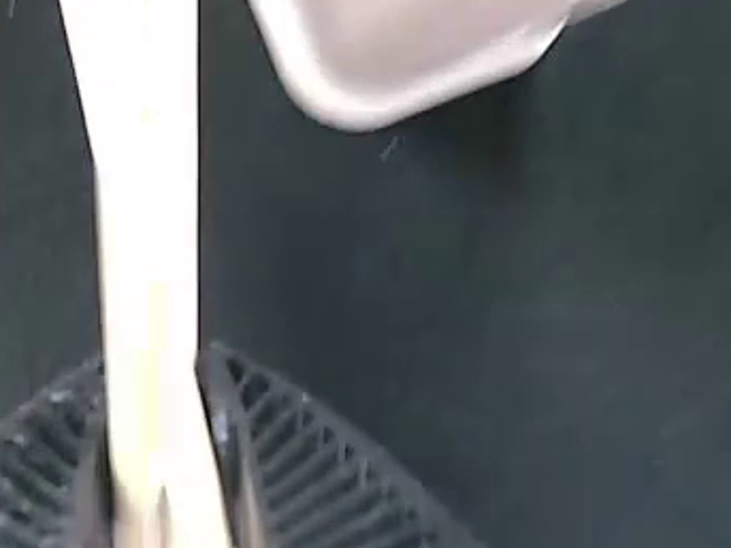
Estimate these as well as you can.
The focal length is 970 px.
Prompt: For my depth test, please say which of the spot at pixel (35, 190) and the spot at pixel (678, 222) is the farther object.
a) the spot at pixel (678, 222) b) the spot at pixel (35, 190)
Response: a

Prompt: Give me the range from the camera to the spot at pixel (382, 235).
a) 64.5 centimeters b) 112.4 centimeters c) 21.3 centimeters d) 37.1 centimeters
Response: c

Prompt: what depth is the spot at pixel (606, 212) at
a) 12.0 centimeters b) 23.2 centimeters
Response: b

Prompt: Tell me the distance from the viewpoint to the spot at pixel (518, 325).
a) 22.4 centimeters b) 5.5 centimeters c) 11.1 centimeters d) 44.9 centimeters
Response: a

